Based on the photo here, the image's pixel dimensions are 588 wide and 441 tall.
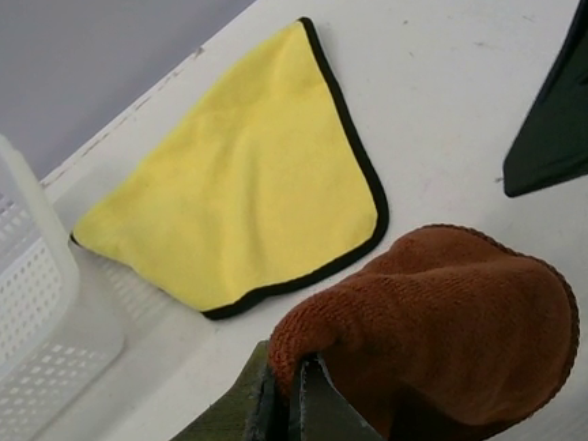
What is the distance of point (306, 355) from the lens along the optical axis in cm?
13.1

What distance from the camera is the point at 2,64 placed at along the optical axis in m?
0.550

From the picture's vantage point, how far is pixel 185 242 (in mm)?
456

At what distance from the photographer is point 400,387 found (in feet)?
0.537

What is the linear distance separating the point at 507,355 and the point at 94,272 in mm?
419

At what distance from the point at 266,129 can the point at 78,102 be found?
0.803ft

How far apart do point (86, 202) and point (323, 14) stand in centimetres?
31.3

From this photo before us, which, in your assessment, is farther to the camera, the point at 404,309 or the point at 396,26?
the point at 396,26

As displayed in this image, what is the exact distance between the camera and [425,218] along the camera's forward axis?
1.266 feet

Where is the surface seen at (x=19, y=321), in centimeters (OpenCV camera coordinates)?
(-26.4, 9.8, 51.5)

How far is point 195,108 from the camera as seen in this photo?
53.0 cm

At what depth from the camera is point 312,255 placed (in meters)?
0.410

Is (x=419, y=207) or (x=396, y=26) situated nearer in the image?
(x=419, y=207)

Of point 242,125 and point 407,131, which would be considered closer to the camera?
point 407,131

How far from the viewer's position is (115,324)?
17.16 inches

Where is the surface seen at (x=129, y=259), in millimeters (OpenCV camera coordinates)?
(-139, 34, 458)

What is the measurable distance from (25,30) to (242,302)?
0.360m

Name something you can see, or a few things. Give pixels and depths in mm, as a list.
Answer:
- rust-brown soft cloth towel (449, 339): 163 mm
